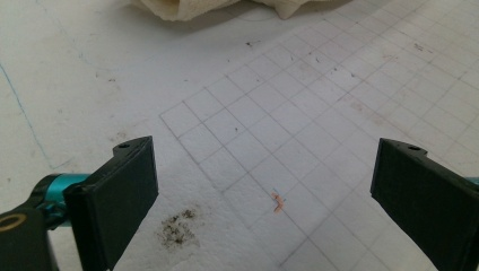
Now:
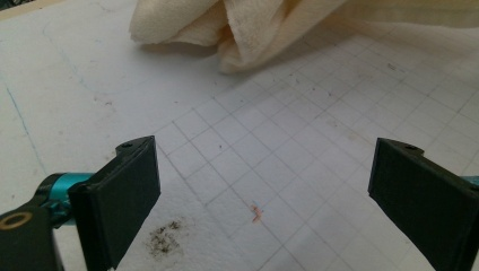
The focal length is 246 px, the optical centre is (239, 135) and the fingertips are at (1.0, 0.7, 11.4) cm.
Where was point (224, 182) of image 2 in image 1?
[241, 168]
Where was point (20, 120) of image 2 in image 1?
[15, 96]
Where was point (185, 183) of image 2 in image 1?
[199, 168]
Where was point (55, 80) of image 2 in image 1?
[52, 54]
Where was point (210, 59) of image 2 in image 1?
[222, 31]
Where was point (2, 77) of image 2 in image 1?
out of view
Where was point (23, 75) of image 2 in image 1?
[15, 47]
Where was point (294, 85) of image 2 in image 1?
[314, 65]
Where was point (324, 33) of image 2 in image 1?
[345, 9]
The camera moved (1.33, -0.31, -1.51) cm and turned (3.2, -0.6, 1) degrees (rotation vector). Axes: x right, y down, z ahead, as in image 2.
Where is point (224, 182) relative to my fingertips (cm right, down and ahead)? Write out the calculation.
Match in image 1: (241, 168)
Lens distortion: small
Without the rotation = (241, 168) rotated by (-3.2, 0.6, -1) degrees = (244, 182)
Disparity in x = 244 - 224 = 20 px
Pixels from centre = 244 - 239 = 5 px
Depth = (focal length * move right - pixels from centre * move ahead) / disparity = (246 * 1.33 - 5 * (-1.51)) / 20 = (327.18 - (-7.55)) / 20 = 334.73 / 20 = 16.7 cm
Right of the camera = (x - centre x) * depth / focal length = (224 - 239) * 16.7 / 246 = -1.0 cm
Down from the camera = (y - centre y) * depth / focal length = (182 - 135) * 16.7 / 246 = 3.2 cm
From the fingertips = (right, down, depth) - fingertips = (-1.0, 3.2, 16.7) - (1.0, 0.7, 11.4) = (-2.0, 2.5, 5.3) cm
Between the fingers? no
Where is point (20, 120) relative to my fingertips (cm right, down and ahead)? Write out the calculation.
Match in image 1: (15, 96)
Lens distortion: small
Without the rotation = (15, 96) rotated by (-3.2, 0.6, -1) degrees = (21, 114)
Disparity in y = 114 - 120 = -6 px, too small to triangulate
Depth by eye ≈ 19.5 cm
Right of the camera = (x - centre x) * depth / focal length = (20 - 239) * 19.5 / 246 = -17.4 cm
Down from the camera = (y - centre y) * depth / focal length = (120 - 135) * 19.5 / 246 = -1.2 cm
From the fingertips = (right, down, depth) - fingertips = (-17.4, -1.2, 19.5) - (1.0, 0.7, 11.4) = (-18.4, -1.9, 8.1) cm
Between the fingers? no
